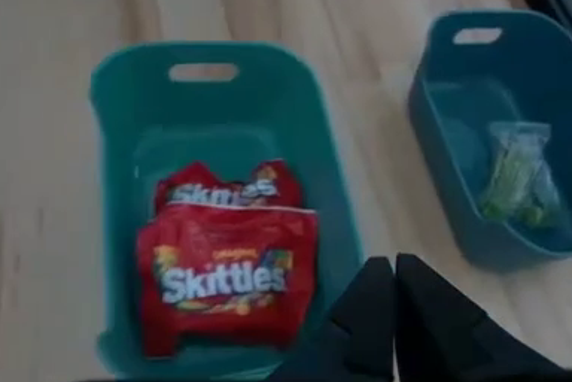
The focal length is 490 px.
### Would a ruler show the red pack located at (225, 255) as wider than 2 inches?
yes

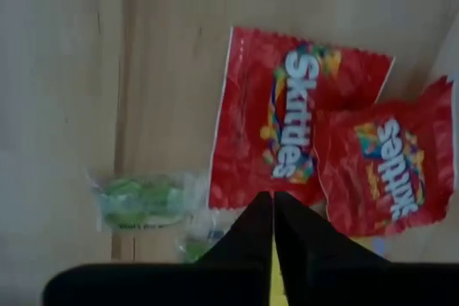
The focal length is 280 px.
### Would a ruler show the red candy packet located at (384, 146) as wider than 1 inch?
yes

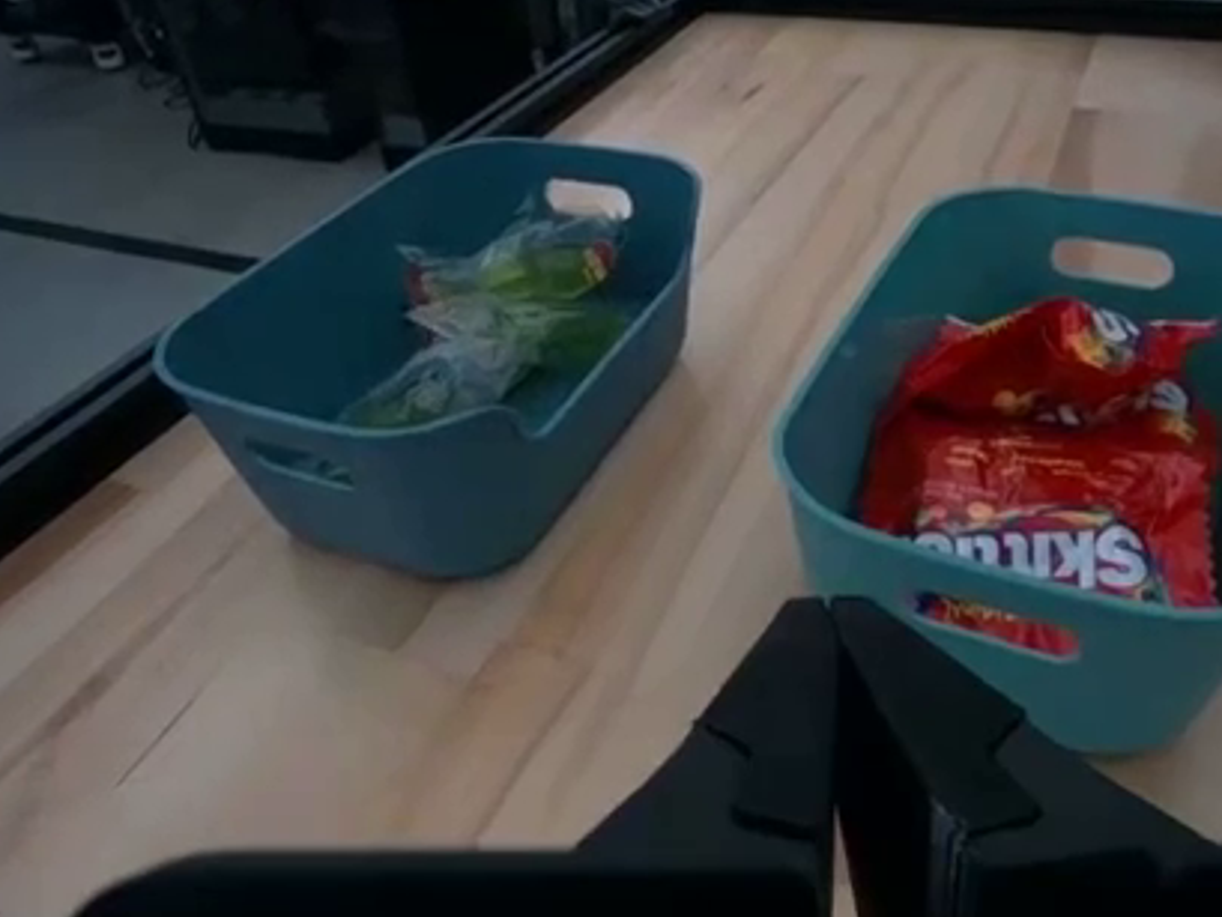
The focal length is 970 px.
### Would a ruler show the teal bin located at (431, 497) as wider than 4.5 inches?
yes

